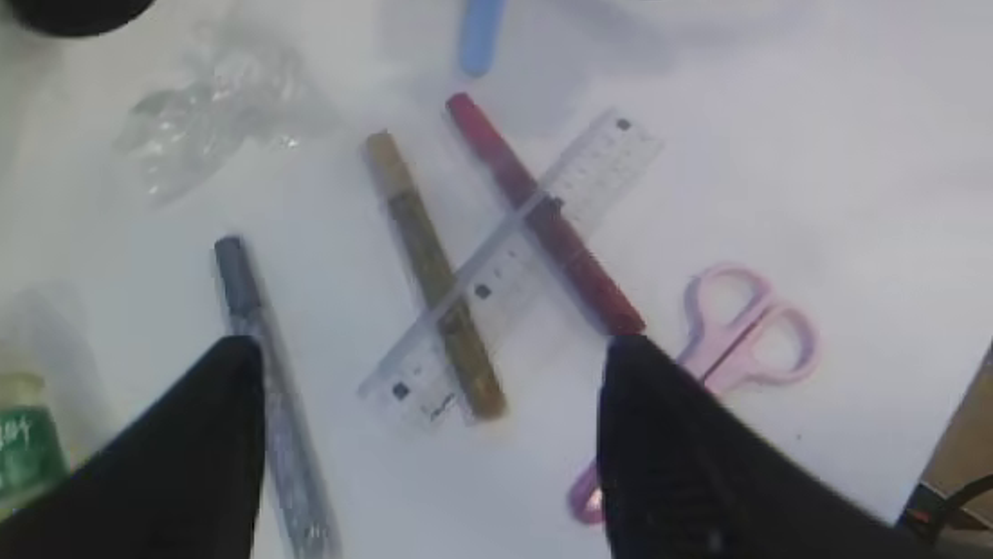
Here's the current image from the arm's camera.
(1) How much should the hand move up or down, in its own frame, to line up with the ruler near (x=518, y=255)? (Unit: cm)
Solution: down 9.4 cm
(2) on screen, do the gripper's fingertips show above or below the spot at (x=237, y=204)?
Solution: below
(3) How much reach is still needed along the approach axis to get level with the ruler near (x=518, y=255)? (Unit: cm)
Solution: 22.7 cm
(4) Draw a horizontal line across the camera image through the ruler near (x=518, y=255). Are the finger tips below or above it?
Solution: below
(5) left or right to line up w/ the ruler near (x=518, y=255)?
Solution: right
